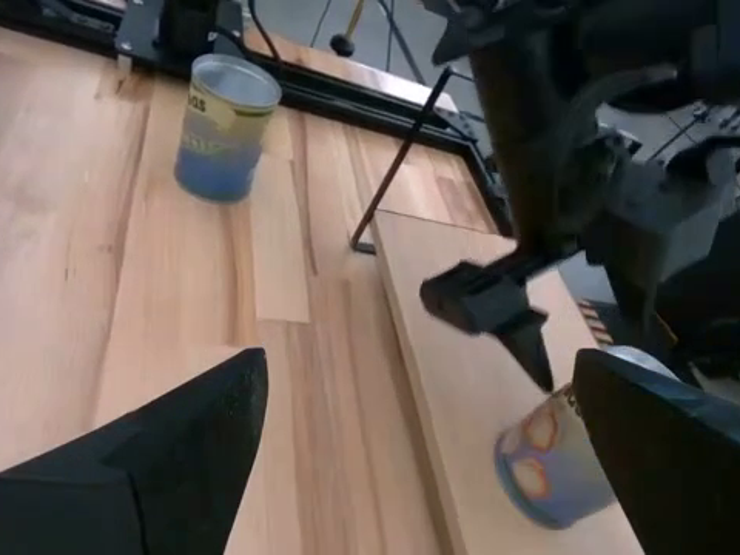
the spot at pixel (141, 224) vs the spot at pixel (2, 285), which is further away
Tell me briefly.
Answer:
The spot at pixel (141, 224) is farther.
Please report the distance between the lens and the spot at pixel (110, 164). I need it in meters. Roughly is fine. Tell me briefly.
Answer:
The spot at pixel (110, 164) sits about 0.41 m away.
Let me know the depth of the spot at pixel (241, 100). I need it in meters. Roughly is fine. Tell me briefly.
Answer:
Its depth is about 0.38 m.
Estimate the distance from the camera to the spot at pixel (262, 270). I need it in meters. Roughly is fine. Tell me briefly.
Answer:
Roughly 0.40 m from the viewpoint.
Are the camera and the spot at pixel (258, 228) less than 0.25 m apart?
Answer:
no
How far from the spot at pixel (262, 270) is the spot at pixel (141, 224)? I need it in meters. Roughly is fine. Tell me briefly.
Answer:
Approximately 0.10 m.
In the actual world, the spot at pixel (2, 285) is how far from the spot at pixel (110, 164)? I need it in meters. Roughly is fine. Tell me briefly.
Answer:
That's roughly 0.14 m.
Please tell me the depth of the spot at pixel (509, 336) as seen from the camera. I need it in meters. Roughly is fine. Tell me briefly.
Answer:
About 0.27 m from the camera.
